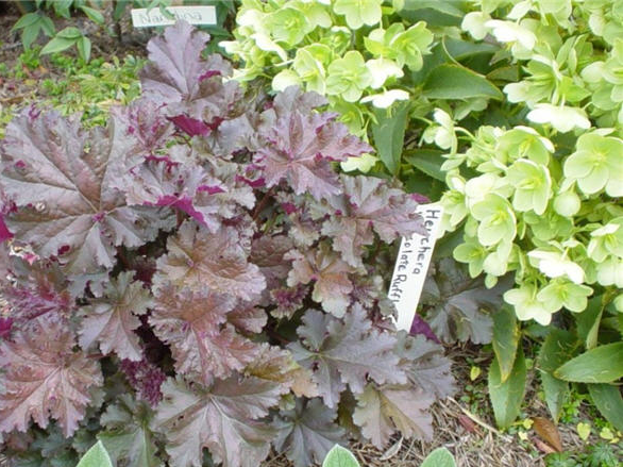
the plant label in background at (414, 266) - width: 3.0 cm
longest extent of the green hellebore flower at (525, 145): 4.6 cm
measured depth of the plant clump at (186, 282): 80.5 cm
